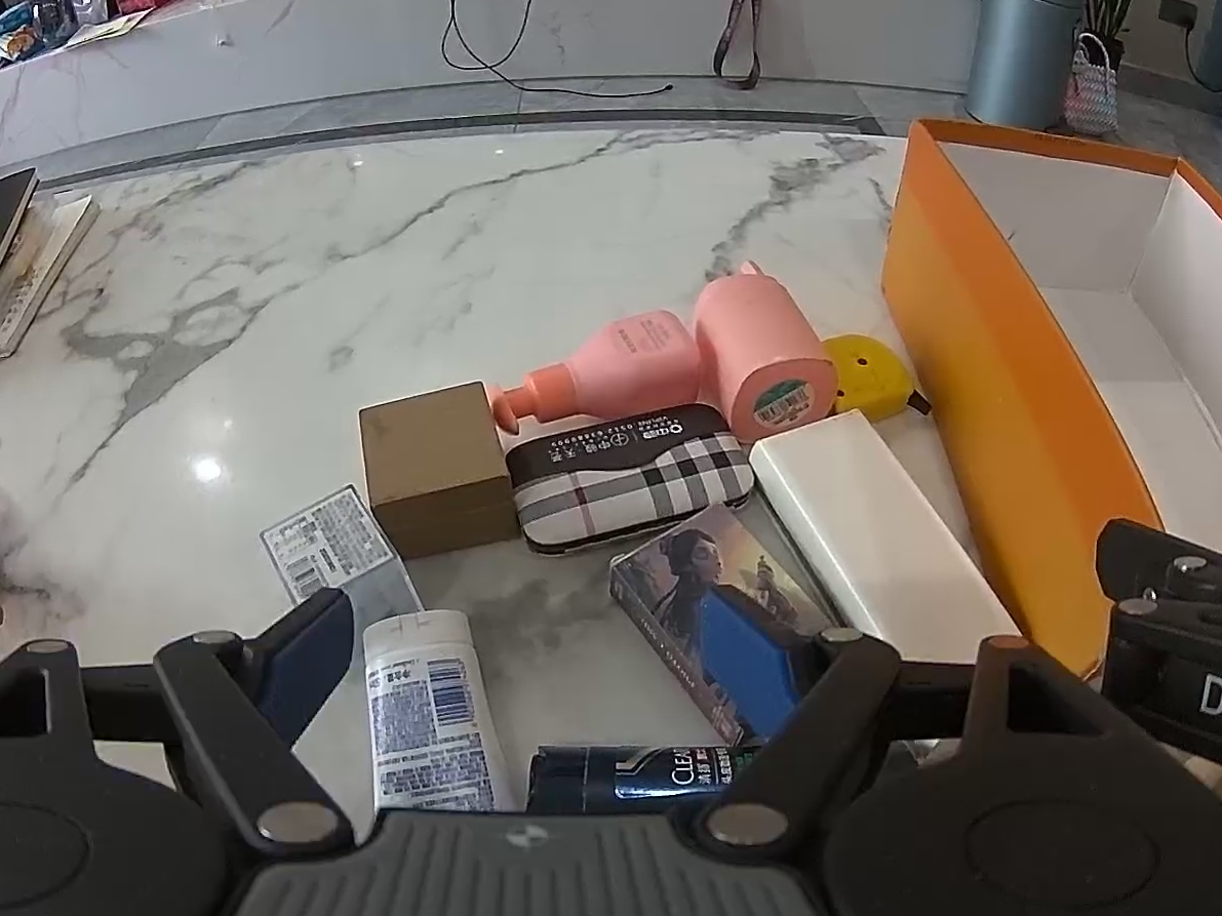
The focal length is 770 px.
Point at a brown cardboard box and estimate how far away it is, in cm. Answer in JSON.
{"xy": [433, 462], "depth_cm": 32.0}
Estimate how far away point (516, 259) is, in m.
0.498
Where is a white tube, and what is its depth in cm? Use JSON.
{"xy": [433, 740], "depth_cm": 25.4}
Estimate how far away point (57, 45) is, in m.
1.673
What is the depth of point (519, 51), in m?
1.660
